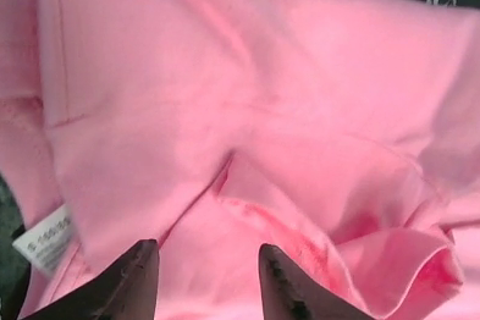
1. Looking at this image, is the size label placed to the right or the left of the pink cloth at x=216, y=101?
Left
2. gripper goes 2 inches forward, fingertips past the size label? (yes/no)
Yes
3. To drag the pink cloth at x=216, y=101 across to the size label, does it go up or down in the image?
Down
